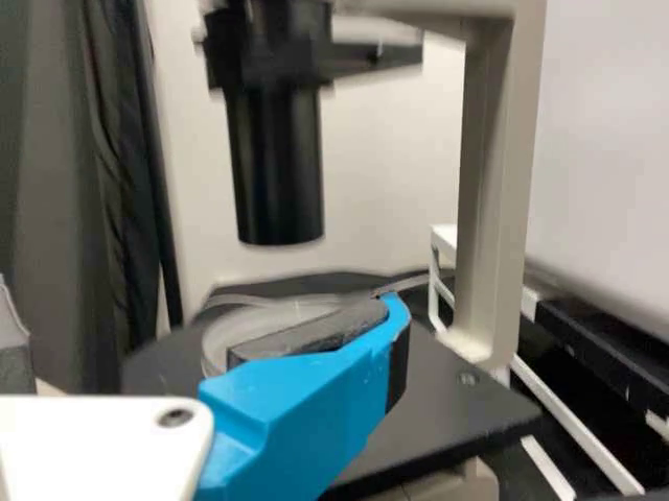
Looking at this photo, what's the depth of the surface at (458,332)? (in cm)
29.6 centimetres
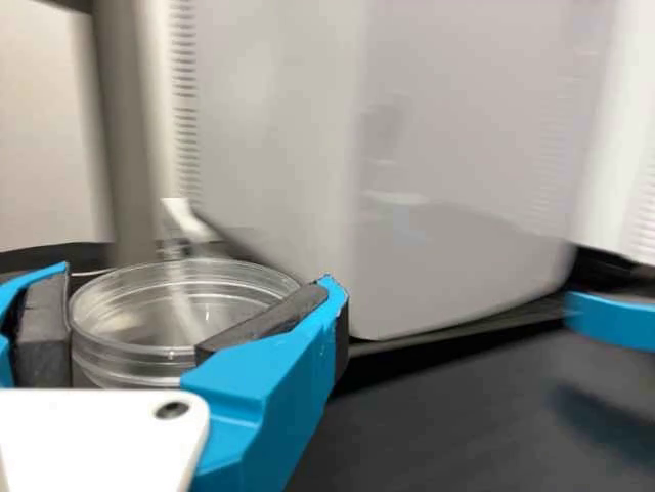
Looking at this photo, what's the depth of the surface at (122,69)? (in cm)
24.5 centimetres
